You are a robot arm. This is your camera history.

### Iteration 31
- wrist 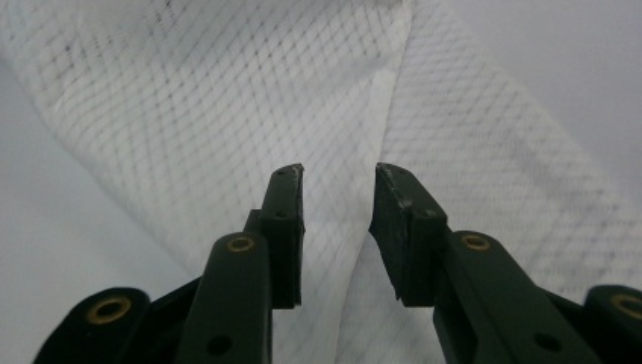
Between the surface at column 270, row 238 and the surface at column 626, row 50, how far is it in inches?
approx. 7.1in
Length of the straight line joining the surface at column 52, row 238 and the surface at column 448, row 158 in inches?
approx. 7.5in
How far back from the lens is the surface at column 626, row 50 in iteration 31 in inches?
approx. 5.8in

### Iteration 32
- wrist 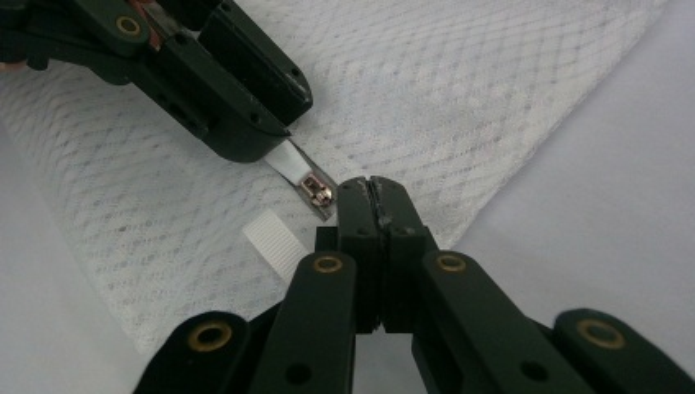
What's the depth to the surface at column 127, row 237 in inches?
approx. 5.1in
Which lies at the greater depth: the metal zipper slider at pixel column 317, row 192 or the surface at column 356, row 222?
the metal zipper slider at pixel column 317, row 192
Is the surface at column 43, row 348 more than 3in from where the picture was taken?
yes
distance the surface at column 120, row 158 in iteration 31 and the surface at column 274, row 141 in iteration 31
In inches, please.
approx. 2.9in
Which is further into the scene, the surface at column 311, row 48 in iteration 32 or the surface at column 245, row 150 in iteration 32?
the surface at column 311, row 48 in iteration 32
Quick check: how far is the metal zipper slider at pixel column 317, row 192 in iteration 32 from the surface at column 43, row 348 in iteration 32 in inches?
approx. 4.3in
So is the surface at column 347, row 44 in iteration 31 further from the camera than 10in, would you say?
no
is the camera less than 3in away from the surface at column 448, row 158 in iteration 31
no
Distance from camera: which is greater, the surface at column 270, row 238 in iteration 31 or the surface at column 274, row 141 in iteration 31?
the surface at column 274, row 141 in iteration 31
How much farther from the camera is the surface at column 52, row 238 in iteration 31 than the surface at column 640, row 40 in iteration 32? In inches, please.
1.5in
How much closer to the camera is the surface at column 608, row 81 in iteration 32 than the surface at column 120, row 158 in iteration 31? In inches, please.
1.3in
